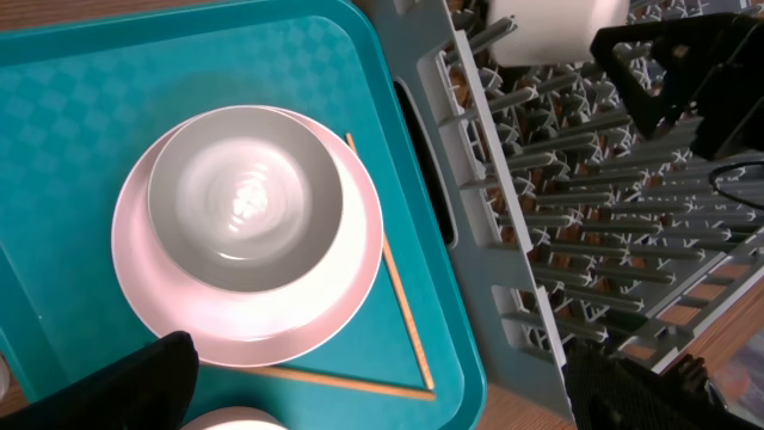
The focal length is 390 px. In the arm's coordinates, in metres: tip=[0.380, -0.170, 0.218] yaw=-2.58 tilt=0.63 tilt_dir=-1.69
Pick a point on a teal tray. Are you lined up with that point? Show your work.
Teal tray: pixel (108, 79)
Going straight down, the gripper lands at: (266, 268)
Offset right in the image ≈ -0.102 m
Offset up in the image ≈ 0.128 m
Image right, in the arm's axes = (cos(yaw), sin(yaw)) = (cos(-2.58), sin(-2.58)) = (-0.846, -0.533)
Image up, in the arm's axes = (-sin(yaw), cos(yaw)) = (0.533, -0.846)
Move = offset right * image right + offset up * image up = -0.102 * (-0.846, -0.533) + 0.128 * (0.533, -0.846) = (0.155, -0.054) m
Target = tip + move = (0.380, -0.170) + (0.155, -0.054) = (0.535, -0.224) m
Length of the move = sqrt(0.155^2 + (-0.054)^2) = 0.164 m
Lined up (within 0.02 m)? 0.164 >= 0.02, so no
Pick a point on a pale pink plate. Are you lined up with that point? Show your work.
Pale pink plate: pixel (253, 329)
Going straight down, the gripper lands at: (266, 268)
Offset right in the image ≈ -0.006 m
Offset up in the image ≈ -0.048 m
Image right, in the arm's axes = (cos(yaw), sin(yaw)) = (cos(-2.58), sin(-2.58)) = (-0.846, -0.533)
Image up, in the arm's axes = (-sin(yaw), cos(yaw)) = (0.533, -0.846)
Move = offset right * image right + offset up * image up = -0.006 * (-0.846, -0.533) + (-0.048) * (0.533, -0.846) = (-0.021, 0.044) m
Target = tip + move = (0.380, -0.170) + (-0.021, 0.044) = (0.359, -0.126) m
Length of the move = sqrt((-0.021)^2 + 0.044^2) = 0.049 m
Lined up (within 0.02 m)? 0.049 >= 0.02, so no
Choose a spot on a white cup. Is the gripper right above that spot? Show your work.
White cup: pixel (558, 24)
Going straight down, the gripper lands at: (266, 268)
Offset right in the image ≈ 0.194 m
Offset up in the image ≈ 0.178 m
Image right, in the arm's axes = (cos(yaw), sin(yaw)) = (cos(-2.58), sin(-2.58)) = (-0.846, -0.533)
Image up, in the arm's axes = (-sin(yaw), cos(yaw)) = (0.533, -0.846)
Move = offset right * image right + offset up * image up = 0.194 * (-0.846, -0.533) + 0.178 * (0.533, -0.846) = (-0.069, -0.254) m
Target = tip + move = (0.380, -0.170) + (-0.069, -0.254) = (0.311, -0.424) m
Length of the move = sqrt((-0.069)^2 + (-0.254)^2) = 0.263 m
Lined up (within 0.02 m)? 0.263 >= 0.02, so no
